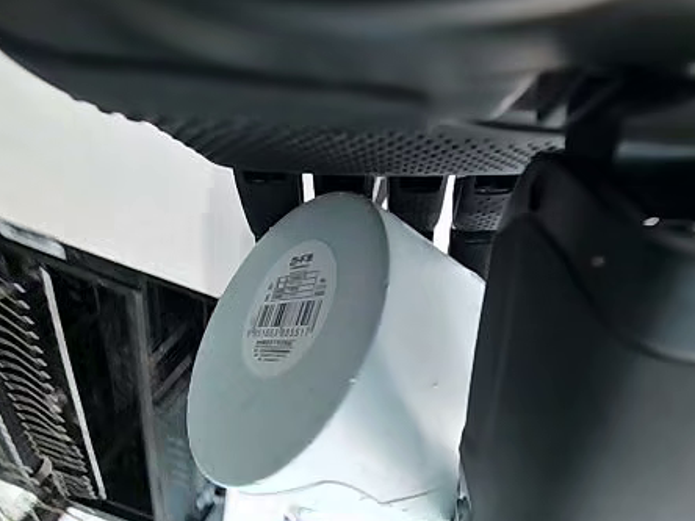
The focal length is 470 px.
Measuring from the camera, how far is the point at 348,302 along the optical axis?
0.284ft

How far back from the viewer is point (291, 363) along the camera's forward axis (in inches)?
3.54

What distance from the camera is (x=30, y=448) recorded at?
1.808ft

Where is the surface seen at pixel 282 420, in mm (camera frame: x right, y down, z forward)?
(-12, 29, 84)

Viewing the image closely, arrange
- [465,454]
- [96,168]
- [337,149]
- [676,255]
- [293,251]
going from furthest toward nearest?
[96,168] → [293,251] → [337,149] → [465,454] → [676,255]

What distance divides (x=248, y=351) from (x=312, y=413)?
0.099 ft

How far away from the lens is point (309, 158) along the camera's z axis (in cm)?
9.2

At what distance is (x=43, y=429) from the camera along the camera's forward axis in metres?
0.512

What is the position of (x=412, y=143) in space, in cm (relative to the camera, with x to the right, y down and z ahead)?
(1.2, -2.0, 8.4)

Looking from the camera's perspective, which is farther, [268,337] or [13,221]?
[13,221]

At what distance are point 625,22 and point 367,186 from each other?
0.258ft

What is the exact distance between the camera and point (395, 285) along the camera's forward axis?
0.269ft

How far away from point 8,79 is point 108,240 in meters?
0.090

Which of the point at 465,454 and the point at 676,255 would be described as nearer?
the point at 676,255

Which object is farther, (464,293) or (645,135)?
(464,293)

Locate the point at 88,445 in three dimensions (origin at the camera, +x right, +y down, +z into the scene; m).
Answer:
(-0.273, 0.196, 0.501)

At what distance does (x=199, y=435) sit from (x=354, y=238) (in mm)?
56

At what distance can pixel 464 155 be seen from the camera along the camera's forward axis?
0.088 metres

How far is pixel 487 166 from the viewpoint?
9.2 cm

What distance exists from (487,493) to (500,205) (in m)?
0.080

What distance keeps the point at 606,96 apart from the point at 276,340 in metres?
0.072

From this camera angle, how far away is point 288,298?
0.333 feet

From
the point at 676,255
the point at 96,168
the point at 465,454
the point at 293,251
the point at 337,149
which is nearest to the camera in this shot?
the point at 676,255
